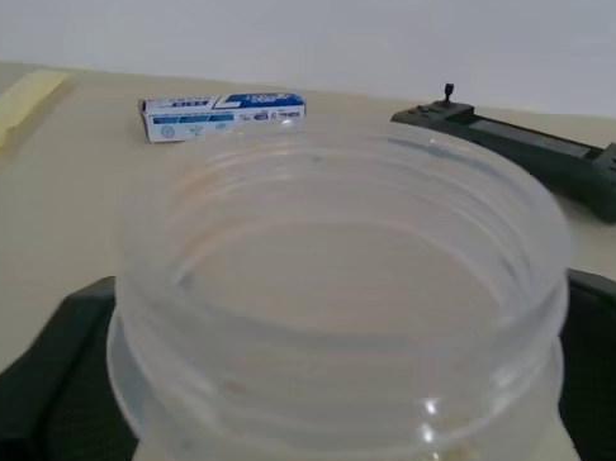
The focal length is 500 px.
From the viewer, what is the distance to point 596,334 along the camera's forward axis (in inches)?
2.78

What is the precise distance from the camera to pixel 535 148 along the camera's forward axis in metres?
0.46

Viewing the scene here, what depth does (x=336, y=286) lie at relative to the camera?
0.400 ft

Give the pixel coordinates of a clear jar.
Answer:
[339, 321]

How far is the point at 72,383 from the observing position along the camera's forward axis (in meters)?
0.06

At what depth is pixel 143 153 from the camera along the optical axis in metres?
0.48

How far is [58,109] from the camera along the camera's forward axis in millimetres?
571

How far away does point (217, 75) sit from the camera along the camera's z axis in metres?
0.68

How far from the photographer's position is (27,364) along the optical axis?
61 millimetres
